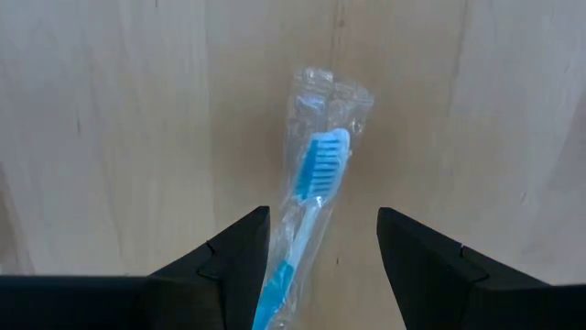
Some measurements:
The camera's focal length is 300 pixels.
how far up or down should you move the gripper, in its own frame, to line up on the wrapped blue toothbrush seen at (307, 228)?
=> 0.6in down
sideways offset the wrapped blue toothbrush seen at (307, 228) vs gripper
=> 0.2in left
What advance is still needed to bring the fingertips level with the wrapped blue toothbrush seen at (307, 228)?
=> 0.7in
